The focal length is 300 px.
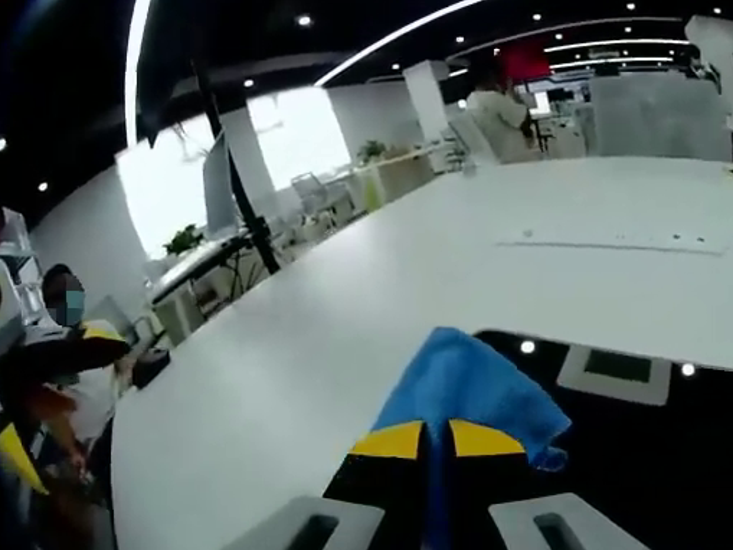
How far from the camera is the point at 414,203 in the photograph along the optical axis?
755 millimetres

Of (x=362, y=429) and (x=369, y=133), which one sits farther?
(x=369, y=133)

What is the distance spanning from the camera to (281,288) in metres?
0.534

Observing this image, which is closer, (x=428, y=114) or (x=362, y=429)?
(x=362, y=429)

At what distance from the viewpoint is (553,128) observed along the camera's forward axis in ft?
6.460

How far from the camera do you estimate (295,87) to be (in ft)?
14.806

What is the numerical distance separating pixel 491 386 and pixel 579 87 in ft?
22.356

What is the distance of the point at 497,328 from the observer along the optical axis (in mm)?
218

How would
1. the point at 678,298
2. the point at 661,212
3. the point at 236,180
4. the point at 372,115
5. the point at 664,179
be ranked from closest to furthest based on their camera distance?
the point at 678,298, the point at 661,212, the point at 664,179, the point at 236,180, the point at 372,115

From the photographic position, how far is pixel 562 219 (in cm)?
35.8

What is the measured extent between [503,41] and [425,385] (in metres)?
6.715

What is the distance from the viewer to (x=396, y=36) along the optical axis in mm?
3487

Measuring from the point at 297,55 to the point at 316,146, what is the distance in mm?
1665

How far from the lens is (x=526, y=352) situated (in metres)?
0.183

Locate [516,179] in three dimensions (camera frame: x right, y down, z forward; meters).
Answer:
(0.357, -0.240, 0.652)

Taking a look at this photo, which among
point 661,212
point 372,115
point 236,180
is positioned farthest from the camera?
point 372,115

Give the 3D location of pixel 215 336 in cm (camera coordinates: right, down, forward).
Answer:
(-26.1, 9.9, 46.4)

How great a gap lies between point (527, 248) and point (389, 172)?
11.764ft

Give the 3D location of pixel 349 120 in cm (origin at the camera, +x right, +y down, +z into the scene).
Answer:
(-41.3, -285.6, 512.2)

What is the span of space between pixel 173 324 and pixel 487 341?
2.099 m

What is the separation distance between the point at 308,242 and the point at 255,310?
12.216 ft

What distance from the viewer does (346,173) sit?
14.069 feet

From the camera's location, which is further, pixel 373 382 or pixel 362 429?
pixel 373 382
